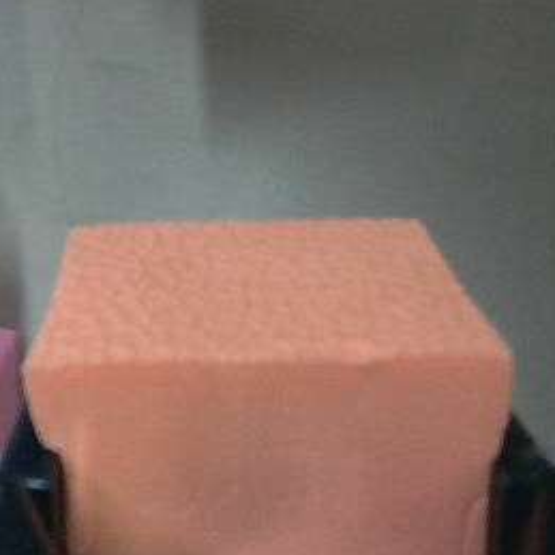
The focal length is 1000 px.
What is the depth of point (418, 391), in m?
0.12
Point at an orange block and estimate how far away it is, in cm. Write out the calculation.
Position in the image: (271, 401)
Opposite edges: (46, 442), (498, 442)
Size in the image = 498 - 46 = 452 px
True size ≈ 5.4 cm
Depth = focal length · true size / size in the image = 1000 · 5.4 / 452 = 11.9 cm
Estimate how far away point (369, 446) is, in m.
0.12
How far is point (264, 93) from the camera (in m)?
0.26
